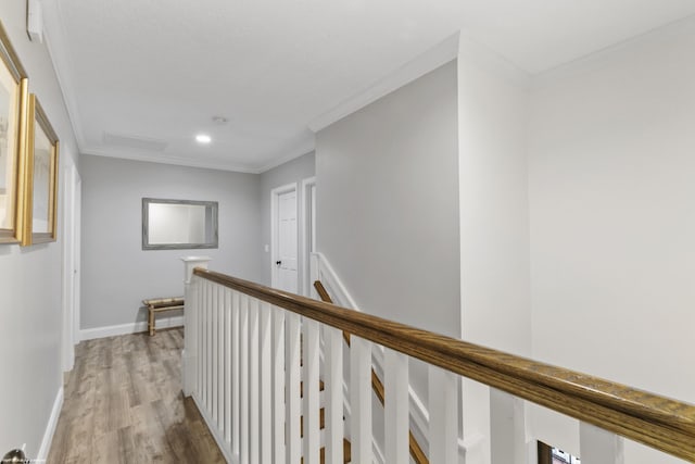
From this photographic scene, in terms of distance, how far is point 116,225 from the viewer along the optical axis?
4.29m

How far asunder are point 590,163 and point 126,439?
3.37 meters

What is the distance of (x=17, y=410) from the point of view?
1380 millimetres

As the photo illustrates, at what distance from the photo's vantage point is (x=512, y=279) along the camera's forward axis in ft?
7.41

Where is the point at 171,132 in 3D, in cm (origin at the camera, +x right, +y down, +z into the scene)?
(-185, -105, 356)

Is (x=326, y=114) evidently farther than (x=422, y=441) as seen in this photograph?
Yes

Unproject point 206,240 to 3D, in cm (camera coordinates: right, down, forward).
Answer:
(-205, 13, 494)

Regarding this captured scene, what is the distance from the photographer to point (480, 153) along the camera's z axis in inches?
81.5

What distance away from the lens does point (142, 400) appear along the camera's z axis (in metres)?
2.59

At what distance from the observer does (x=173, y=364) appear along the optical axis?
3311mm

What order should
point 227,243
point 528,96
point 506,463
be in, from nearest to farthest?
point 506,463 < point 528,96 < point 227,243

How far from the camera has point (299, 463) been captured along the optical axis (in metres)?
1.26

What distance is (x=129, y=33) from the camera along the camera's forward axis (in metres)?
1.89

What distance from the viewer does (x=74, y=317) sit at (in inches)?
149

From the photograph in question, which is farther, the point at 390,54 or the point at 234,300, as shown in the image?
the point at 390,54

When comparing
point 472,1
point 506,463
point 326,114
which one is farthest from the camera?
point 326,114

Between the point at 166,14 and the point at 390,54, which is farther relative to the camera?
the point at 390,54

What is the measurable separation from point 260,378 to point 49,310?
5.07 ft

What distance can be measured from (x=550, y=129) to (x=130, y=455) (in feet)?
10.9

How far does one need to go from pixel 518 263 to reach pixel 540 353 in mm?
647

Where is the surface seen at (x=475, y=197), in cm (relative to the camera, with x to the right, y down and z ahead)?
(76, -21, 203)

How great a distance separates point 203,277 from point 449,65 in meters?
2.06

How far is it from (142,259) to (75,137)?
1.65 meters
